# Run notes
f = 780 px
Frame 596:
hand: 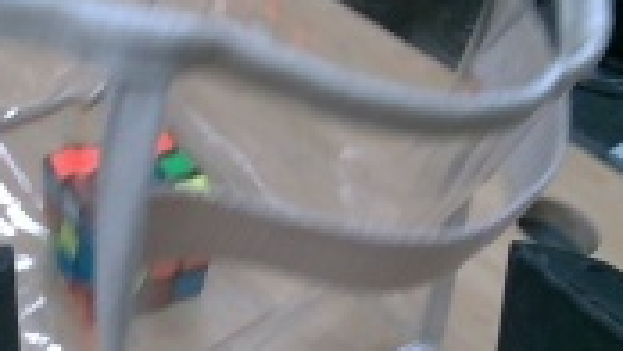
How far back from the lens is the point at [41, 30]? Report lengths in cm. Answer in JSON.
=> {"answer_cm": 12.2}
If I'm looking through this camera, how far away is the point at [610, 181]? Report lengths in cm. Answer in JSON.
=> {"answer_cm": 51.1}
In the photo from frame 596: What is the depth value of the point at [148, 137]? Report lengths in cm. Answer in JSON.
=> {"answer_cm": 12.7}
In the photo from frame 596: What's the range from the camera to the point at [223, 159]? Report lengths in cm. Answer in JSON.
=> {"answer_cm": 43.1}
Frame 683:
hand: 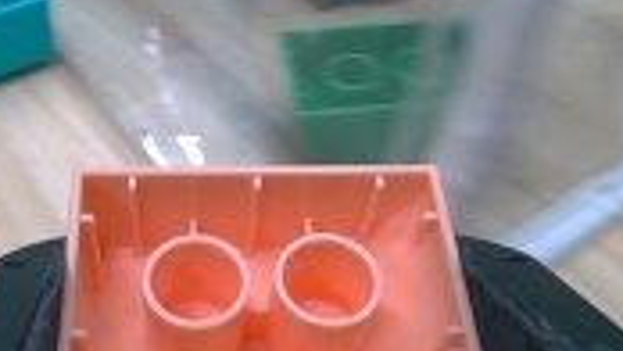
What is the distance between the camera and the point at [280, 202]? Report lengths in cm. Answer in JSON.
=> {"answer_cm": 10.0}
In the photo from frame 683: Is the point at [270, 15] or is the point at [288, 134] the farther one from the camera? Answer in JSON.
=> {"answer": "point at [270, 15]"}
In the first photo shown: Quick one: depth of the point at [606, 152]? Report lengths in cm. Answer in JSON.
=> {"answer_cm": 183.0}
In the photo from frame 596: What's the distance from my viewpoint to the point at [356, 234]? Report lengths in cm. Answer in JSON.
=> {"answer_cm": 16.3}
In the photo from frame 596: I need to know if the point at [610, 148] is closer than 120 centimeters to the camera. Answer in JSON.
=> {"answer": false}
